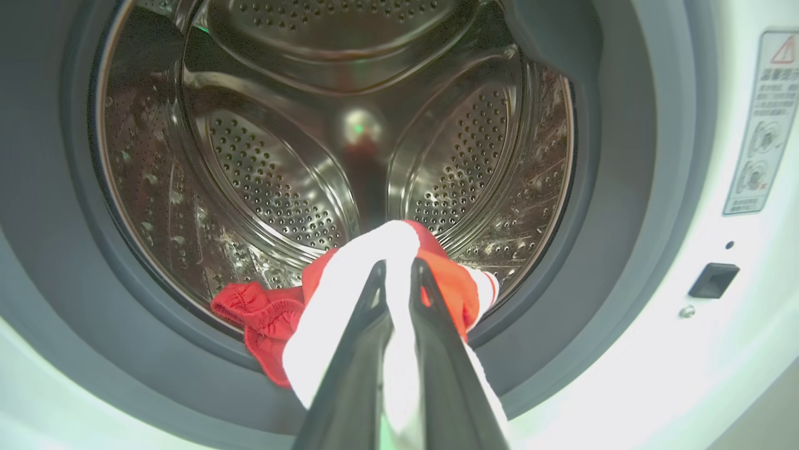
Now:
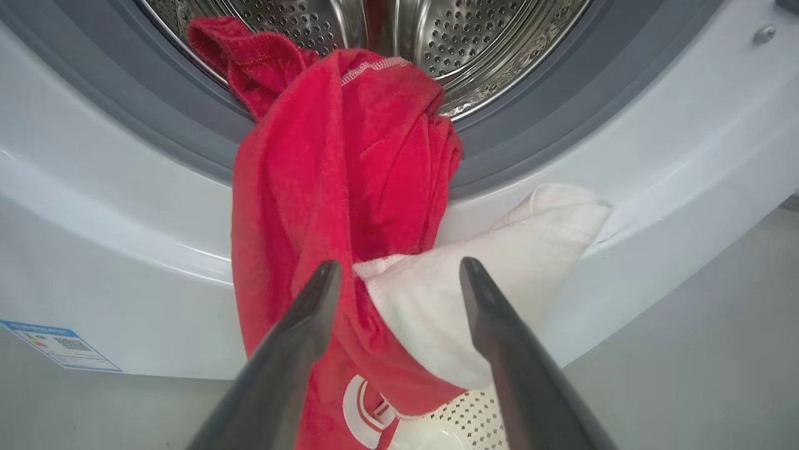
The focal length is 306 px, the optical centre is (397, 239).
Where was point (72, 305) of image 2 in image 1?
out of view
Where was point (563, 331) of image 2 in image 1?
out of view
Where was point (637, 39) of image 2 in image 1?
[563, 344]
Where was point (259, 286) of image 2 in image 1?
out of view
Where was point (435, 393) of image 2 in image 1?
out of view
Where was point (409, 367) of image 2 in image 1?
out of view
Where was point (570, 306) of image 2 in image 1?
out of view
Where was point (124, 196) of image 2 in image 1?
out of view
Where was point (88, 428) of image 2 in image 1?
out of view
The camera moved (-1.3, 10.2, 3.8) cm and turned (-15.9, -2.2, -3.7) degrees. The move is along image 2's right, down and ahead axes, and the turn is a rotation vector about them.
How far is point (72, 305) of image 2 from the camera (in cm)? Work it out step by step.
In image 1: out of view, so can't triangulate
Depth by eye ≈ 22.3 cm
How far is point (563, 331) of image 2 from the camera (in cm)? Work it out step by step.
In image 1: out of view, so can't triangulate
Depth by eye ≈ 28.5 cm
